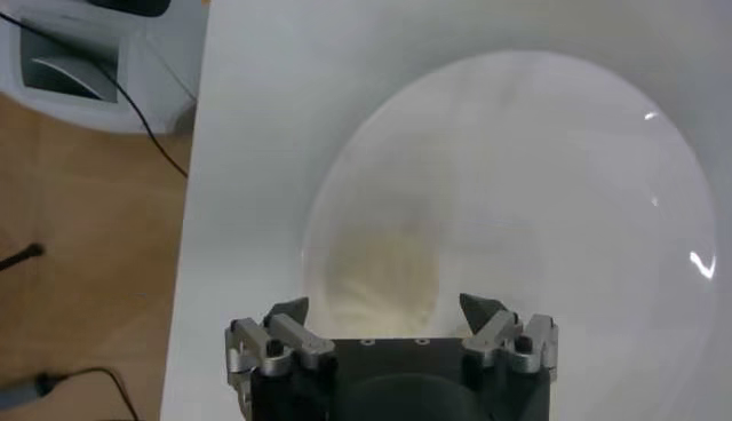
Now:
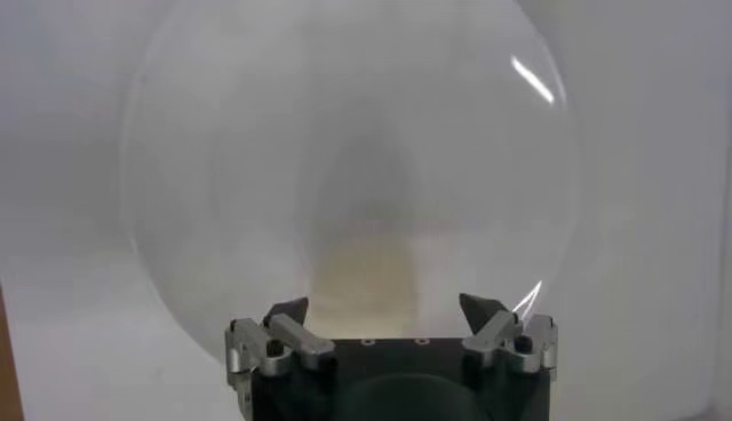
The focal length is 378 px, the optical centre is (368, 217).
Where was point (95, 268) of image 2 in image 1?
[251, 303]
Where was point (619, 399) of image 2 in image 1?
out of view
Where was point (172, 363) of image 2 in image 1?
hidden
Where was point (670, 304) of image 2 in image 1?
out of view
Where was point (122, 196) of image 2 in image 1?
[290, 245]
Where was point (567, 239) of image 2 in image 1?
[679, 371]
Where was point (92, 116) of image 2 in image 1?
[285, 172]
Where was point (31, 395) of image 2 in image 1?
[171, 400]
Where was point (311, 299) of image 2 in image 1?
hidden
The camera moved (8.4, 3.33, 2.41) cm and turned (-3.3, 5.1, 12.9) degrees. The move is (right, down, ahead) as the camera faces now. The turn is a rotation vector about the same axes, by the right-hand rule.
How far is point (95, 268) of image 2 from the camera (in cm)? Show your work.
In image 1: (251, 303)
Lens distortion: small
With the camera's turn undone = (251, 303) rotated by (3.3, -5.1, -12.9) degrees = (236, 311)
Parallax in x = 236 - 95 = 141 px
Pixels from centre = 236 - 368 = -132 px
Depth = (focal length × move right - pixels from centre × move ahead) / parallax = (378 × 8.4 - (-132) × 2.41) / 141 = (3175.2 - (-318.12)) / 141 = 3493.32 / 141 = 24.8 cm
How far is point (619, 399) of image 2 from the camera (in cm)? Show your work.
In image 1: out of view, so can't triangulate
Depth by eye ≈ 36.2 cm
